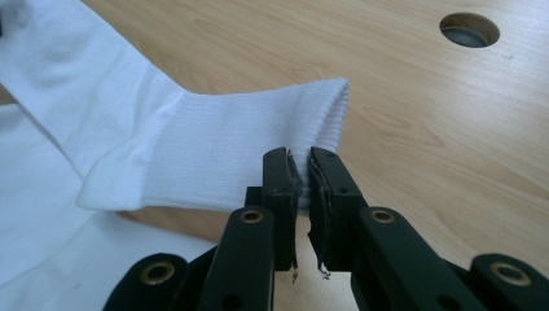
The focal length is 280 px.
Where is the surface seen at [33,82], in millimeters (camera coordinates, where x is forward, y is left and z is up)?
(201, 173, 52)

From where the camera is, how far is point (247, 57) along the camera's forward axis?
25.4 cm

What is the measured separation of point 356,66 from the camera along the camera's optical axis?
0.786 feet

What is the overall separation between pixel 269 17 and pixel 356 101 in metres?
0.132

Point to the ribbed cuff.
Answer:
[259,156]

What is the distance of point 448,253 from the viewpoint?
0.163 m

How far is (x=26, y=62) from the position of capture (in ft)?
0.669

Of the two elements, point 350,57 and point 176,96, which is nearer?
point 176,96

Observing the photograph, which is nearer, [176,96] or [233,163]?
[233,163]

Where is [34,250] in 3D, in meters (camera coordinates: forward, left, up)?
(0.180, 0.154, -0.062)

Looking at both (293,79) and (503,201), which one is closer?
(503,201)

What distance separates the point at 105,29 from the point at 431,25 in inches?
10.89

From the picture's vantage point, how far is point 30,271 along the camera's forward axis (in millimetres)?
173

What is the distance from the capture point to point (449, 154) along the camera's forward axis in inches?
7.64

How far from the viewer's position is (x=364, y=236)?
6.8cm

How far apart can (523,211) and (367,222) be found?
0.550 feet

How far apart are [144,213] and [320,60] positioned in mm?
186

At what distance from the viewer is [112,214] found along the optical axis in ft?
0.606
